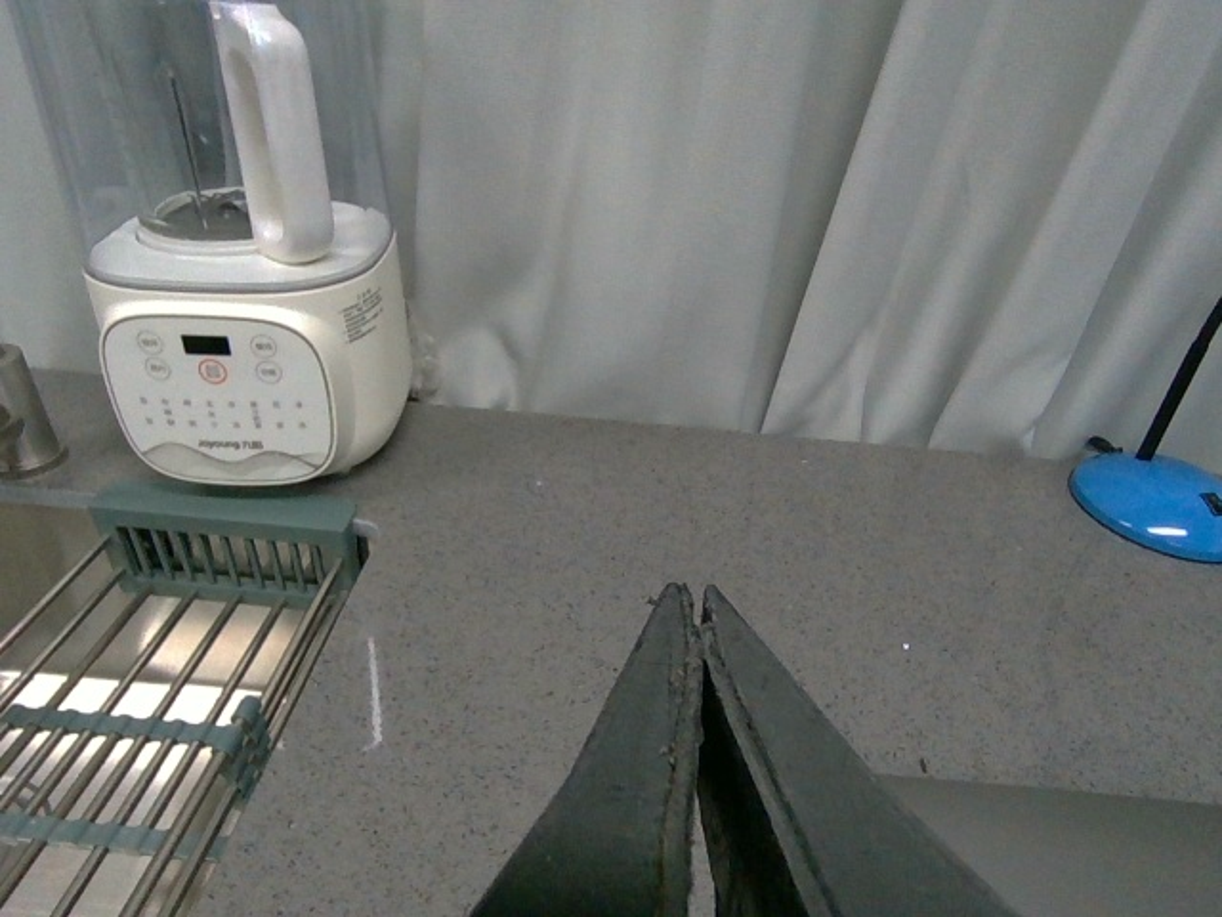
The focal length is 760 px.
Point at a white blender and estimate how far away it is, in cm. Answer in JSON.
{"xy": [210, 123], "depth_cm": 55.2}
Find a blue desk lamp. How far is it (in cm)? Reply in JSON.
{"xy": [1159, 501], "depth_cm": 61.6}
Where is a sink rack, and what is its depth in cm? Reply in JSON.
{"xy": [155, 673], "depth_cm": 52.9}
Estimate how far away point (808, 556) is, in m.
0.564
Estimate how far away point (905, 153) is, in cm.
56.8
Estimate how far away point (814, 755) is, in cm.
6.9
